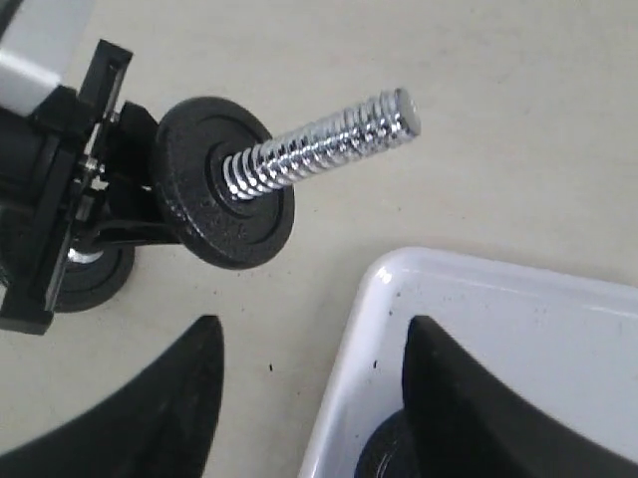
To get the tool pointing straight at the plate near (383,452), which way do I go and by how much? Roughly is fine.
Right by 0.03 m / down by 0.12 m.
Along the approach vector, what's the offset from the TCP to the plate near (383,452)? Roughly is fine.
Roughly 0.08 m.
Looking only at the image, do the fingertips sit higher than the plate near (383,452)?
Yes.
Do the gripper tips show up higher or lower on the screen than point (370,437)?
Higher.
